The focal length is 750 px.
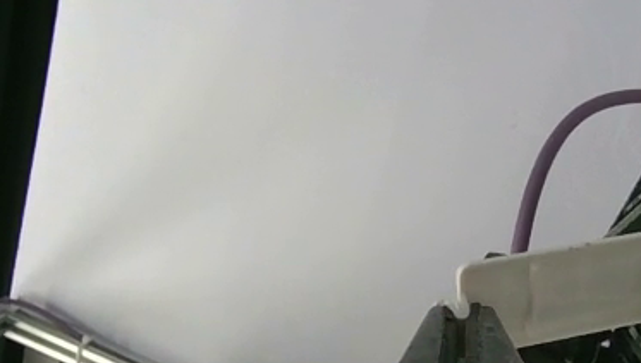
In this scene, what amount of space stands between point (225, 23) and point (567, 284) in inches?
26.92

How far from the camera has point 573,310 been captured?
0.482 ft

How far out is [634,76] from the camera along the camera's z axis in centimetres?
63.8

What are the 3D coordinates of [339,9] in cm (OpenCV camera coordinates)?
(2.2, -16.5, 73.8)

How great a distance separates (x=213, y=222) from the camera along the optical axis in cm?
85.7

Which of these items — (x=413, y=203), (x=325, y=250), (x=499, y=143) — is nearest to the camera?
(x=499, y=143)

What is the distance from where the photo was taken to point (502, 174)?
710mm

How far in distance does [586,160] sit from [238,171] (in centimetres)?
36.8

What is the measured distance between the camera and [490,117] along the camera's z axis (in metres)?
0.703

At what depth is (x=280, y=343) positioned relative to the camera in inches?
33.96

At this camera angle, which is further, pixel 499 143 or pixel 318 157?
pixel 318 157

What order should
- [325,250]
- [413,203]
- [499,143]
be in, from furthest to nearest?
[325,250], [413,203], [499,143]

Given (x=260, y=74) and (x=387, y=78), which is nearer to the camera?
(x=387, y=78)

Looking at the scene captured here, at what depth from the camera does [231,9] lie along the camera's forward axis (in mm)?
784

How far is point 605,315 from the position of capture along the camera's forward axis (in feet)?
0.485

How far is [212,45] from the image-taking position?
2.633 ft

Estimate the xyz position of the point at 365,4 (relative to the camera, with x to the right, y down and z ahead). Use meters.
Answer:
(0.046, -0.168, 0.726)

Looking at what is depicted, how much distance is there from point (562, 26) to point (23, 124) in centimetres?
223.3

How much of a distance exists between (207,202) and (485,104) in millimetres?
331

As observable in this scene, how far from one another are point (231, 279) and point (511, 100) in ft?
1.243

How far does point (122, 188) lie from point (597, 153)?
0.526m

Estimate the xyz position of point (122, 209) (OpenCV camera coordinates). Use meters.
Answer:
(-0.217, 0.033, 0.901)

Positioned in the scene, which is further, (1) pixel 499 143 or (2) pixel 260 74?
(2) pixel 260 74
